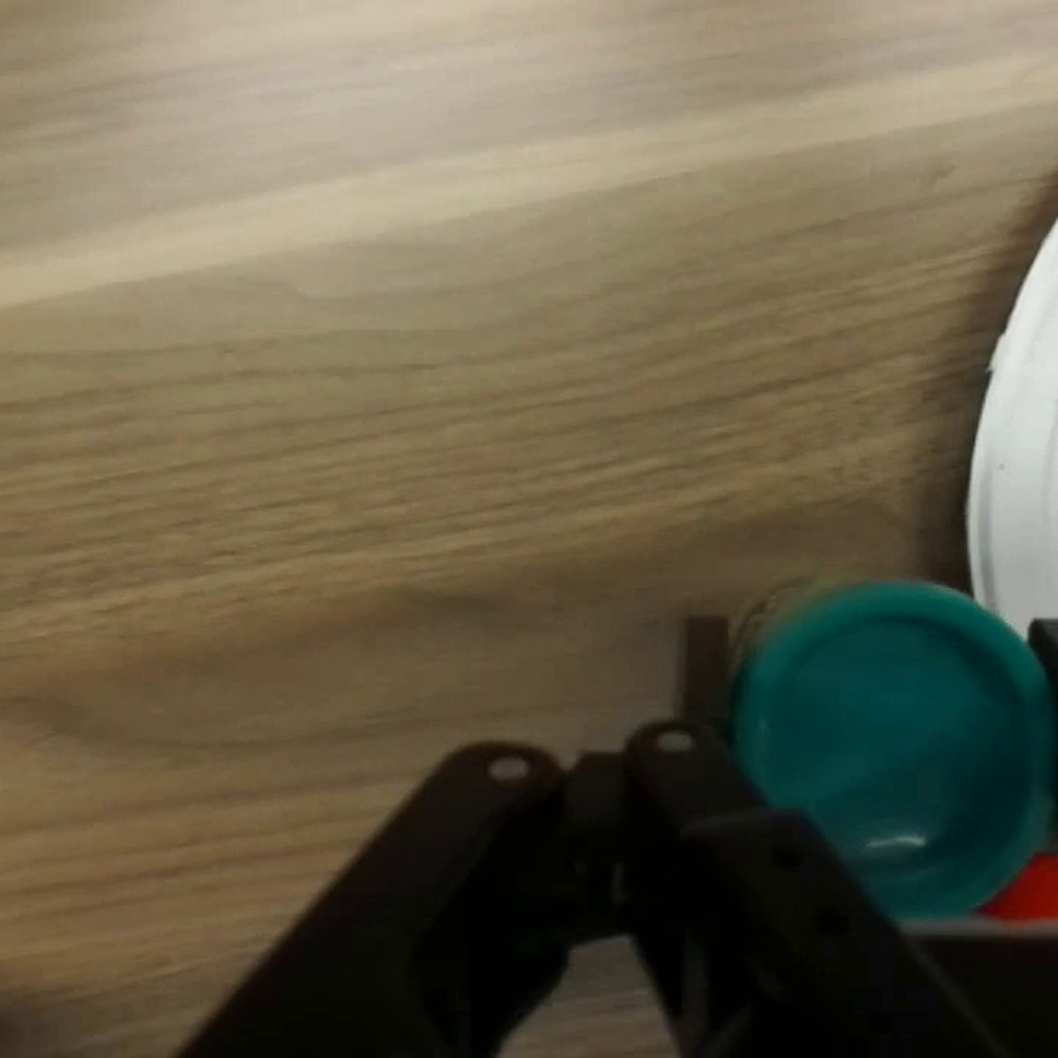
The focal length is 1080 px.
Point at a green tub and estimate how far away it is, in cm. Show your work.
Pixel: (895, 758)
Opposite edges: (784, 615), (1034, 852)
Span in pixels = sqrt((1034 - 784)^2 + (852 - 615)^2) = 344 px
True span: about 5.1 cm
Depth = focal length * true span / span in pixels = 1080 * 5.1 / 344 = 16.0 cm
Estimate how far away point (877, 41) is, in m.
0.22
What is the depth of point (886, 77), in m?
0.22
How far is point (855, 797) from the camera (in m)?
0.16
